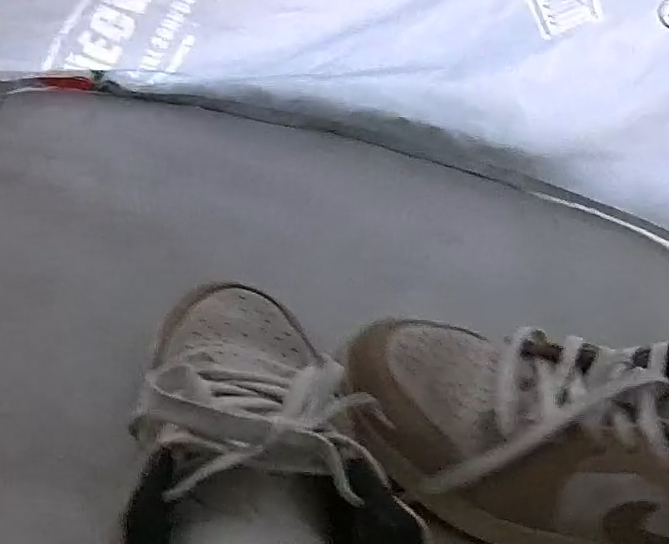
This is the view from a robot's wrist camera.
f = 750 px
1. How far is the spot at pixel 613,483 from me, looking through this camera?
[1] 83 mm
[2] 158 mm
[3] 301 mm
3
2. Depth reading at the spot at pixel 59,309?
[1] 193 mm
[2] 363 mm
2
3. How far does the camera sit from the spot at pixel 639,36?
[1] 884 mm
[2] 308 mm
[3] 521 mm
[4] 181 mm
3
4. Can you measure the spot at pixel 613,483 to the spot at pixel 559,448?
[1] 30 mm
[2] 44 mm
1
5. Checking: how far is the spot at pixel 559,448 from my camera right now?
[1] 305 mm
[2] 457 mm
1
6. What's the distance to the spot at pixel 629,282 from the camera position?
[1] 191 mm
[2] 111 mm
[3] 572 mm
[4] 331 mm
3
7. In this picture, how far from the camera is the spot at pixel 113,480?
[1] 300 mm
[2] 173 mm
1
